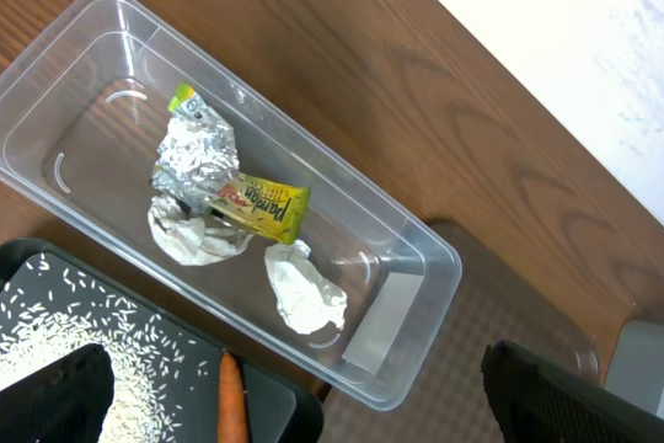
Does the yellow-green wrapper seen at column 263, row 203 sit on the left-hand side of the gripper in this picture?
Yes.
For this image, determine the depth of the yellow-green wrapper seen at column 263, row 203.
Approx. 32.2 cm.
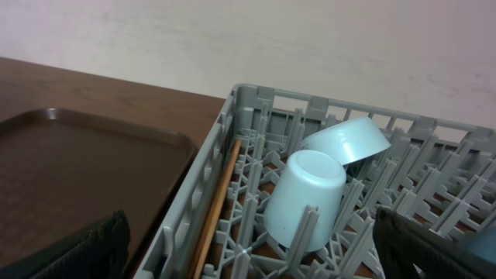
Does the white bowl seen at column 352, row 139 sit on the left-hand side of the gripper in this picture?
No.
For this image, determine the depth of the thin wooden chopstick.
Approx. 27.6 cm.
